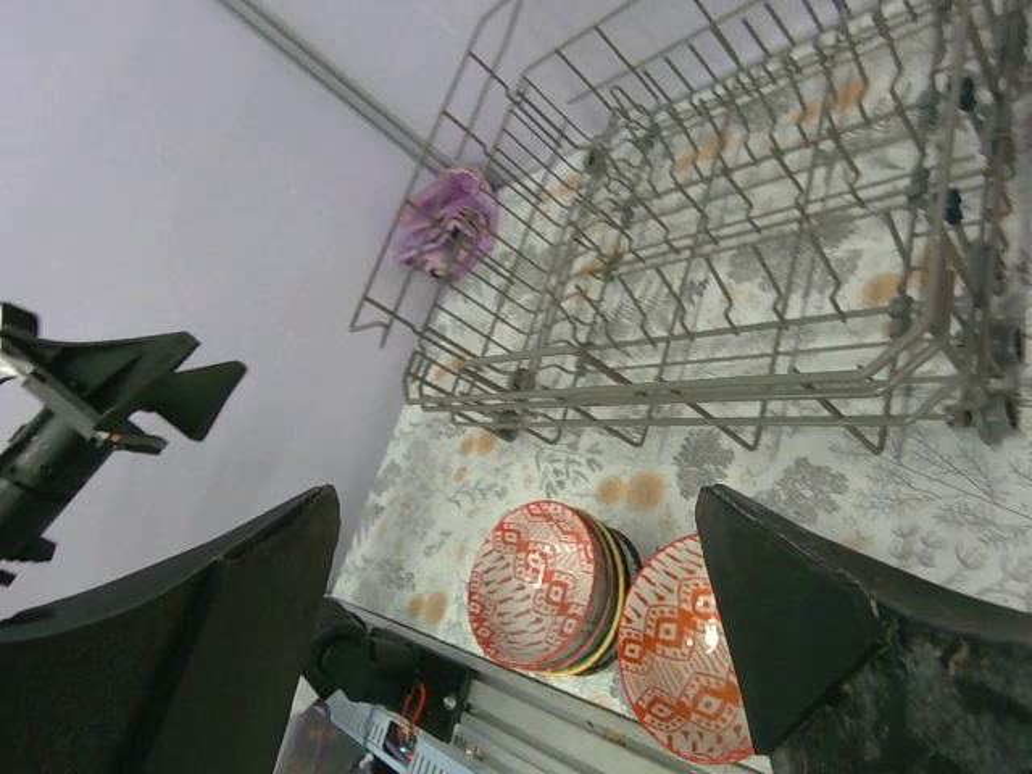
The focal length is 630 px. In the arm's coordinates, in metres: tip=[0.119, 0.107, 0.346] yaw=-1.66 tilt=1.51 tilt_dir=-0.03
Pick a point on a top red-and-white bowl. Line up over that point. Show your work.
Top red-and-white bowl: pixel (532, 603)
Going straight down, the gripper lands at: (967, 681)
Error right in the image ≈ -0.254 m
Error up in the image ≈ 0.080 m
Image right, in the arm's axes = (cos(yaw), sin(yaw)) = (cos(-1.66), sin(-1.66)) = (-0.089, -0.996)
Image up, in the arm's axes = (-sin(yaw), cos(yaw)) = (0.996, -0.089)
Move = error right × image right + error up × image up = -0.254 × (-0.089, -0.996) + 0.080 × (0.996, -0.089) = (0.102, 0.246) m
Goal = tip + move = (0.119, 0.107) + (0.102, 0.246) = (0.221, 0.353) m
Distance to move = √(0.102² + 0.246²) = 0.266 m
Lined up before the move (within 0.02 m)? 0.266 ≥ 0.02, so no
